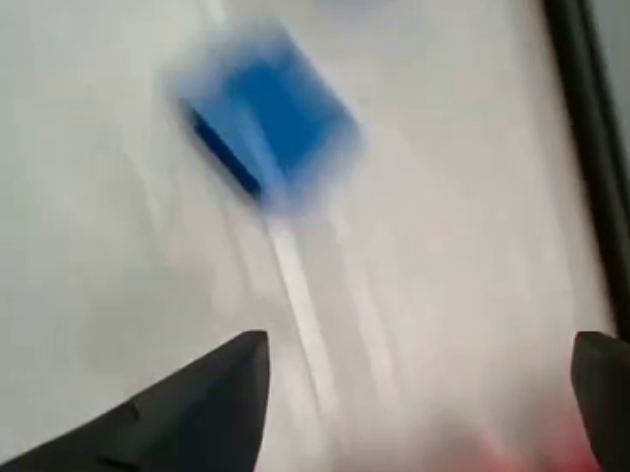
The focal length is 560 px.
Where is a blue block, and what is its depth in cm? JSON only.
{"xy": [270, 115], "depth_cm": 24.1}
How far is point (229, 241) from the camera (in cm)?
26.7
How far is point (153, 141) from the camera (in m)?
0.257
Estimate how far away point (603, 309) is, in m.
0.335
